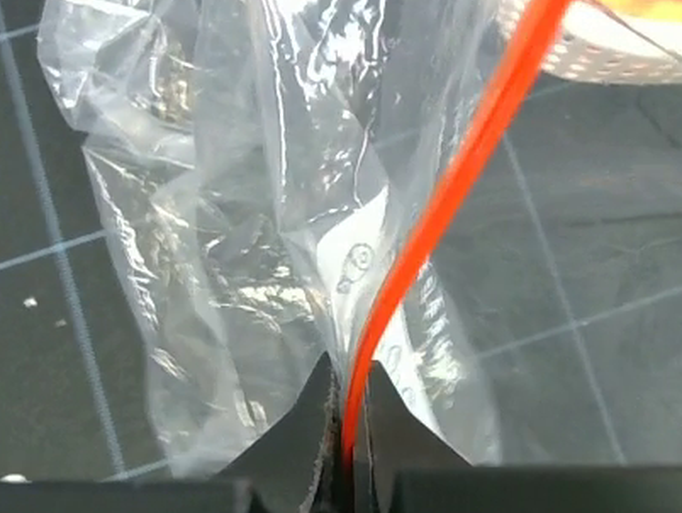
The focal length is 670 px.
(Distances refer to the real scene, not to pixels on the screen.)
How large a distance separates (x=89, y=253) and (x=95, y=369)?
0.053 meters

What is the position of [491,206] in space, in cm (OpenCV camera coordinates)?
(6.9, -2.3, 30.7)

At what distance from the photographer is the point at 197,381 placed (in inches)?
11.61

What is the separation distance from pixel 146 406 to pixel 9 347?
0.224ft

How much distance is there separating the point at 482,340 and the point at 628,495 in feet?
0.885

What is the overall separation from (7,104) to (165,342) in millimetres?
137

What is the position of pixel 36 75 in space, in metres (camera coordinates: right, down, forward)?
(-0.144, -0.085, 0.325)

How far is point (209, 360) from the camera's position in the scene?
294mm

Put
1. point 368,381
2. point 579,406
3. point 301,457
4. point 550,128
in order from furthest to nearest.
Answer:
point 550,128, point 579,406, point 368,381, point 301,457

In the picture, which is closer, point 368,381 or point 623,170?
point 368,381

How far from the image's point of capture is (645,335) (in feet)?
0.967

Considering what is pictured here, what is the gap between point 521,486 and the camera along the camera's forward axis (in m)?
0.033

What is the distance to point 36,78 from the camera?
324mm

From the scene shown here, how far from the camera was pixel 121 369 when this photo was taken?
29.9 centimetres

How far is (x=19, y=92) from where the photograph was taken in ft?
1.061

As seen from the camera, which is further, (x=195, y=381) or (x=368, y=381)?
(x=195, y=381)

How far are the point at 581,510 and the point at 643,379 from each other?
29.1 centimetres

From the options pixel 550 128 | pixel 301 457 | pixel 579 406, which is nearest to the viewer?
pixel 301 457

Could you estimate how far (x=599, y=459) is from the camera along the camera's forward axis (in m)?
0.286

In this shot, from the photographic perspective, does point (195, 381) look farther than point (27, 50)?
No

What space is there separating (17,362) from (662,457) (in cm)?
29.1

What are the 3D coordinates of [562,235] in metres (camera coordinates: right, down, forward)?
(0.102, -0.010, 0.304)

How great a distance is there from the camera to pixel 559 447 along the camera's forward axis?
0.942 feet
